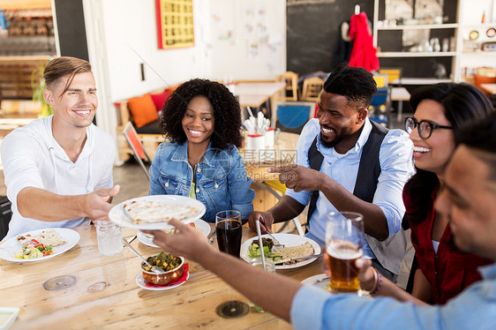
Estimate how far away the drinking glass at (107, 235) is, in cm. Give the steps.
Edges: (108, 221), (108, 256)
Real span across the line of sight ≈ 11.2 cm
Apparent span = 256 - 221 = 35 px
Focal length ≈ 420 px
Distance from the camera = focal length · real span / apparent span = 420 · 11.2 / 35 = 134.4 cm
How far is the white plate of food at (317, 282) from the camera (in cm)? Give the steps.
Edges: (302, 281), (329, 289)
Real span across the line of sight ≈ 7.9 cm
Apparent span = √((329 - 302)² + (289 - 281)²) = 28 px
Distance from the camera = focal length · real span / apparent span = 420 · 7.9 / 28 = 118.5 cm
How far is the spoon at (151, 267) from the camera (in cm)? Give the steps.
Edges: (122, 241), (162, 273)
Real span across the line of sight ≈ 14.0 cm
Apparent span = √((162 - 122)² + (273 - 241)²) = 51 px
Distance from the camera = focal length · real span / apparent span = 420 · 14.0 / 51 = 115.3 cm
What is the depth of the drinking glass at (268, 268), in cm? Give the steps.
Edges: (265, 258), (262, 312)
Real span across the line of sight ≈ 14.9 cm
Apparent span = √((265 - 262)² + (312 - 258)²) = 54 px
Distance from the camera = focal length · real span / apparent span = 420 · 14.9 / 54 = 115.9 cm
